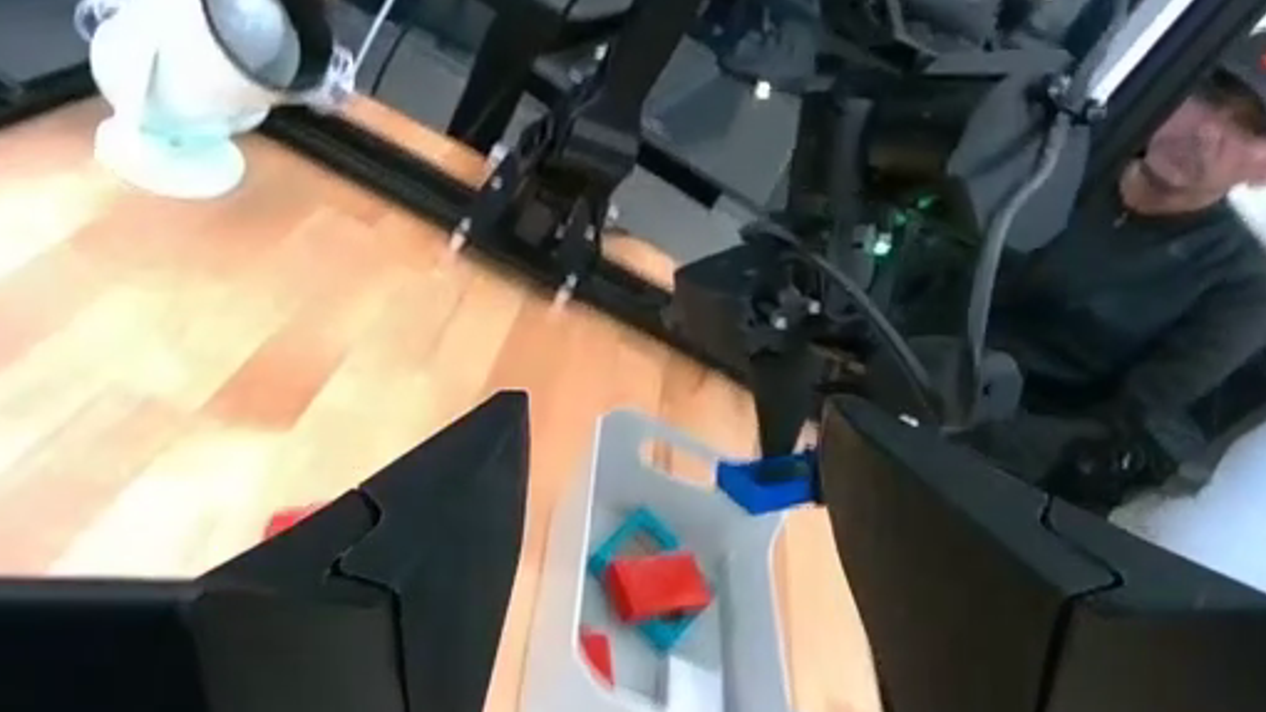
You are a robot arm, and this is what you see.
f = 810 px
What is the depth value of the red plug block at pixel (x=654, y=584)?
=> The z-distance from the camera to the red plug block at pixel (x=654, y=584) is 19.0in.
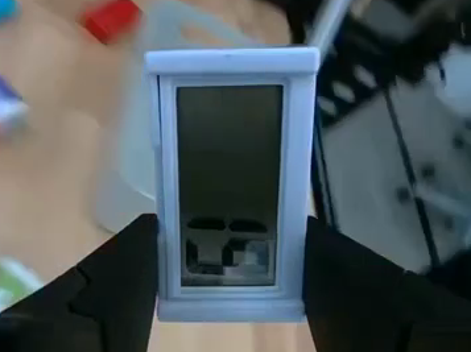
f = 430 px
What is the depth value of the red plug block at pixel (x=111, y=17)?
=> The z-distance from the camera to the red plug block at pixel (x=111, y=17) is 16.5in.
